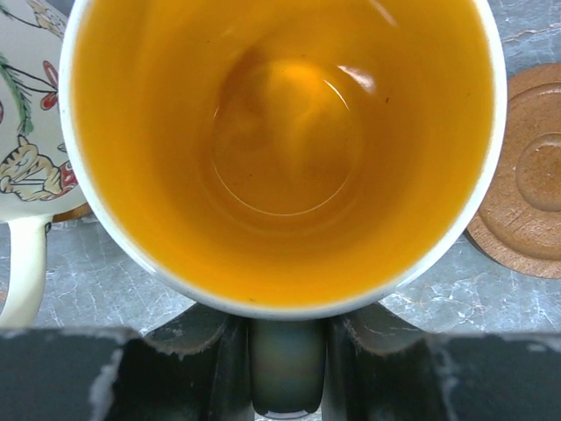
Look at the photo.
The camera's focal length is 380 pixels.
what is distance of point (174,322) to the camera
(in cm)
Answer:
~8.3 centimetres
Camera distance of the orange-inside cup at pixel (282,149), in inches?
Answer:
~6.1 inches
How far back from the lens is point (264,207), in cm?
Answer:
~15.8 centimetres
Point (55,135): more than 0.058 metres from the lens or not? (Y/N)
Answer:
Y
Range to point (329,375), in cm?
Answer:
~9.1 centimetres
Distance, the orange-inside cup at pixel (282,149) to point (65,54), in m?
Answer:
~0.088 metres
